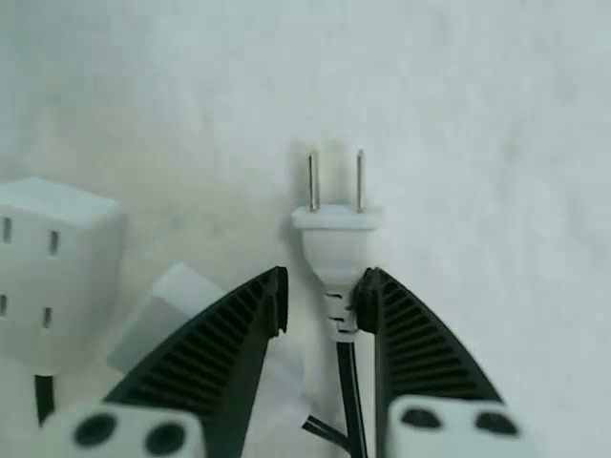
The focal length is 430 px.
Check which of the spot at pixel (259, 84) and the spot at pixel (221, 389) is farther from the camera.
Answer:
the spot at pixel (259, 84)
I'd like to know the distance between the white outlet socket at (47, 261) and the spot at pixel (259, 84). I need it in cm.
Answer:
7.9 cm
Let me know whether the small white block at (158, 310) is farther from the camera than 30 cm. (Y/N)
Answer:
N
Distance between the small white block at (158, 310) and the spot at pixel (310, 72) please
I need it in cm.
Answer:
8.3 cm
